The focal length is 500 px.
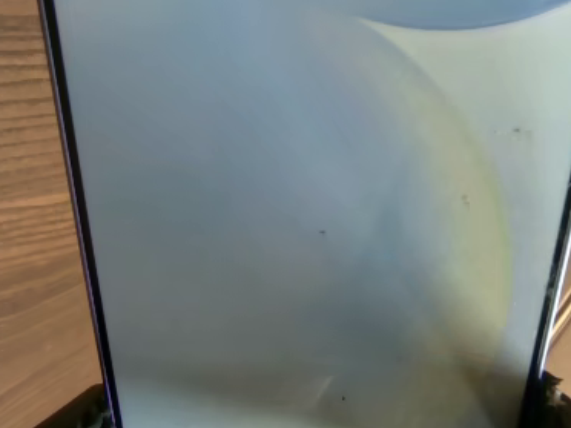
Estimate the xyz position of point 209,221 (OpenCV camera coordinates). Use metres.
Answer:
(-0.011, 0.001, 0.073)

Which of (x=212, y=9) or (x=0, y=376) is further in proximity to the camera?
(x=0, y=376)

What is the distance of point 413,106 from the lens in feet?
0.218

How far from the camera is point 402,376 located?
81 mm

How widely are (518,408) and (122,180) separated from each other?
0.244ft

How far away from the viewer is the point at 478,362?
79 mm

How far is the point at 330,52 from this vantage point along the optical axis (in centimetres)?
6.5

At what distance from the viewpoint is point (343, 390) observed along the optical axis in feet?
0.271

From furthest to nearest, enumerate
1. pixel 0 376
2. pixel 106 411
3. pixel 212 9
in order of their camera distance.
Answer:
pixel 0 376
pixel 106 411
pixel 212 9

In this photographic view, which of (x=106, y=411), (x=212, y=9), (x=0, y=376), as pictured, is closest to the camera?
(x=212, y=9)

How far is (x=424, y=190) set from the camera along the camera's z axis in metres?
0.070

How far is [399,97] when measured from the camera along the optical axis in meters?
0.066

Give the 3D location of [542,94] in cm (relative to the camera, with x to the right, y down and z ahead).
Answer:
(3.4, -1.6, 6.5)

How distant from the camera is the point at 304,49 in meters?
0.065

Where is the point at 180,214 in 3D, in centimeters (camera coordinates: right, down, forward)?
(-1.5, 0.0, 7.3)

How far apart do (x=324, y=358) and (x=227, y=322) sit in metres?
0.017

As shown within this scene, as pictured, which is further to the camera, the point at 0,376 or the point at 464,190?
the point at 0,376

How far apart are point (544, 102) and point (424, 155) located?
1.7 cm

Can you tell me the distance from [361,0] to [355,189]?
0.96 inches

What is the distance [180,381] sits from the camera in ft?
0.273

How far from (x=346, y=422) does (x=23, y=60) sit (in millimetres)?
261

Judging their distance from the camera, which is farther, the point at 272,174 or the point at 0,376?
the point at 0,376
